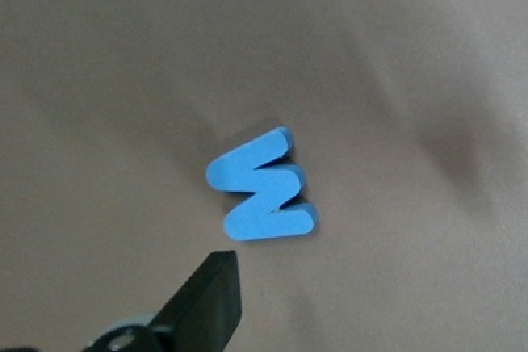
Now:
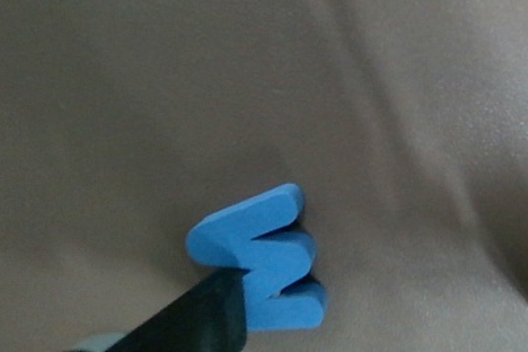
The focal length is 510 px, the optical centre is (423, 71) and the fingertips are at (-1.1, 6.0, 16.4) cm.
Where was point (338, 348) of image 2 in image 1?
[325, 248]
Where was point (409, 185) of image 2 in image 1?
[376, 120]
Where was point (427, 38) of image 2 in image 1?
out of view
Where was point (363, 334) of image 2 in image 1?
[345, 236]
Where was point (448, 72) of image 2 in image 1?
[403, 24]
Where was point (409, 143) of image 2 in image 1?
[375, 87]
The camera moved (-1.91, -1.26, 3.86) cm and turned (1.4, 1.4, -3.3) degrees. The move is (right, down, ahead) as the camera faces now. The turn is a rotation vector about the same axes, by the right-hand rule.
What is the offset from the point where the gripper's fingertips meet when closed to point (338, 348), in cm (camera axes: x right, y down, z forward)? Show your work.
Match in image 1: (325, 248)
Lens distortion: small
Without the rotation = (325, 248) rotated by (-1.4, -1.4, 3.3) degrees = (301, 257)
Disparity in y = 257 − 348 = -91 px
Pixels from centre = 257 − 71 = 186 px
Depth = (focal length × move down − pixels from centre × move ahead) / disparity = (510 × (-1.26) − 186 × 3.86) / (-91) = (-642.6 − 717.96) / (-91) = -1360.56 / (-91) = 15.0 cm
Right of the camera = (x − centre x) × depth / focal length = (338 − 423) × 15.0 / 510 = -2.5 cm
Down from the camera = (y − centre y) × depth / focal length = (348 − 71) × 15.0 / 510 = 8.1 cm
From the fingertips = (right, down, depth) − fingertips = (-2.5, 8.1, 15.0) − (-1.1, 6.0, 16.4) = (-1.4, 2.1, -1.4) cm
Is that point where the fingertips would close? no
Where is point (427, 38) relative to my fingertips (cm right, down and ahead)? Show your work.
Match in image 1: out of view, so can't triangulate
Estimated depth ≈ 14.5 cm
Right of the camera = (x − centre x) × depth / focal length = (427 − 423) × 14.5 / 510 = 0.1 cm
Down from the camera = (y − centre y) × depth / focal length = (38 − 71) × 14.5 / 510 = -0.9 cm
From the fingertips = (right, down, depth) − fingertips = (0.1, -0.9, 14.5) − (-1.1, 6.0, 16.4) = (1.2, -6.9, -1.9) cm
Is that point where the fingertips would close? no
